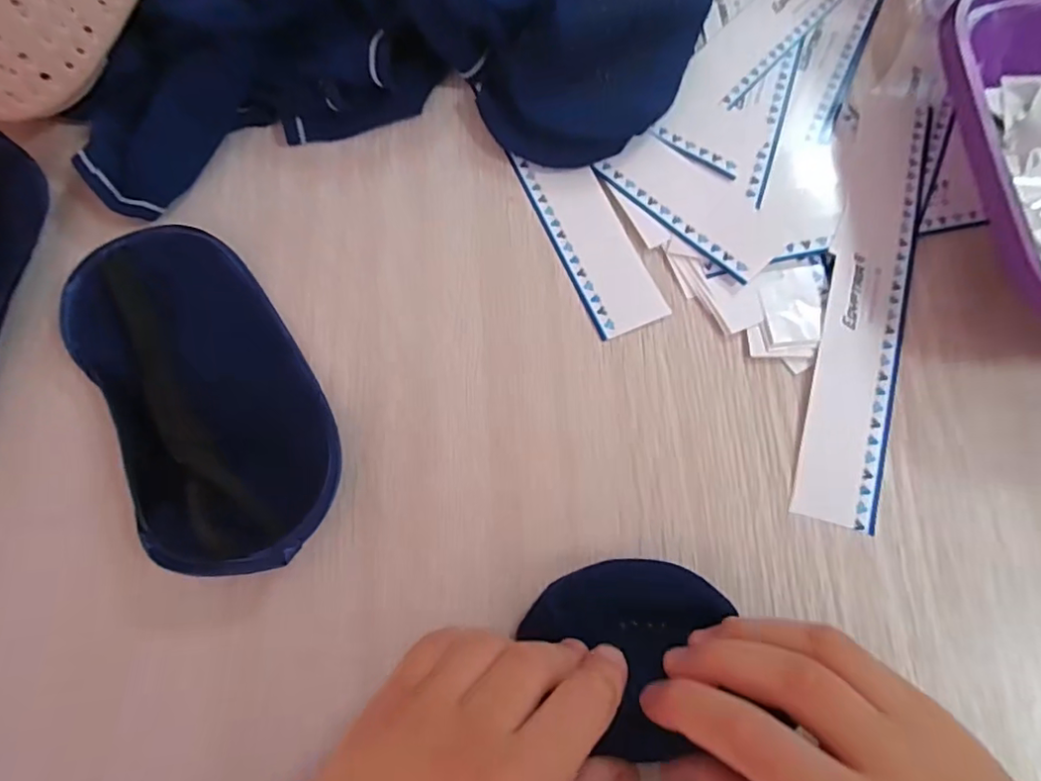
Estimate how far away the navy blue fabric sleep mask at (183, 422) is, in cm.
24.9
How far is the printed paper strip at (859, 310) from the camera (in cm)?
25.5
